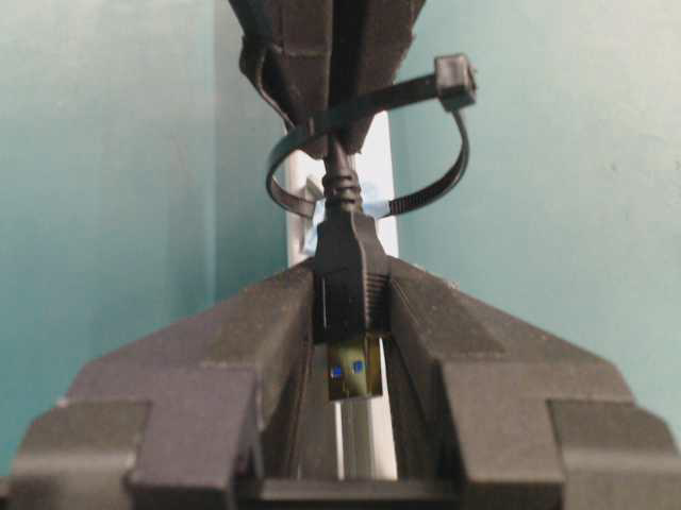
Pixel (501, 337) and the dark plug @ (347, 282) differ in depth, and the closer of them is pixel (501, 337).
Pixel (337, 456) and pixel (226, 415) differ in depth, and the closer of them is pixel (226, 415).
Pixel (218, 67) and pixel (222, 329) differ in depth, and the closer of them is pixel (222, 329).
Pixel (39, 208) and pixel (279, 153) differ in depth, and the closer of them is pixel (279, 153).
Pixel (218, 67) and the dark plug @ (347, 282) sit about 11.4 cm from each other.
